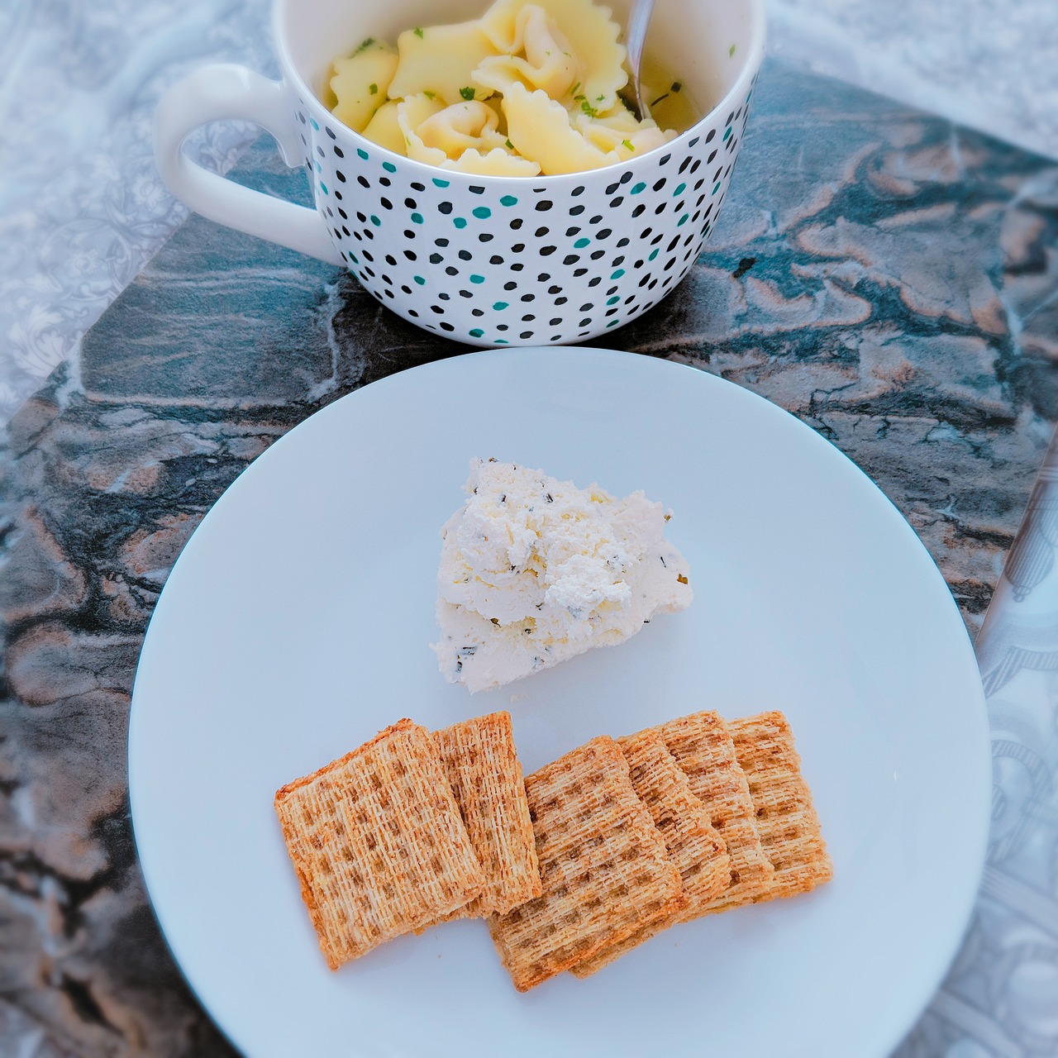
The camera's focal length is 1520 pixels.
Tell me the width of the mug handle at pixel (218, 189) in the real world. I need it in metres. Number only.

0.032

Quick check: width of the white cream cheese, in metres? Number only.

0.054

what depth is the white cream cheese at
I need it in metres. Number only.

0.335

